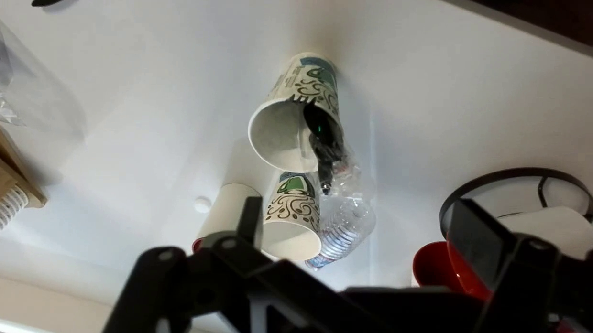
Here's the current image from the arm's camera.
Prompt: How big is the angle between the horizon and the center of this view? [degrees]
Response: 46

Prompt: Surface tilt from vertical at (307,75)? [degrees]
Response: 6

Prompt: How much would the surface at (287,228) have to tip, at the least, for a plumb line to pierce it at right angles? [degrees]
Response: 14

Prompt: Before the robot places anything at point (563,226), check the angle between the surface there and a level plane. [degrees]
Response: 81

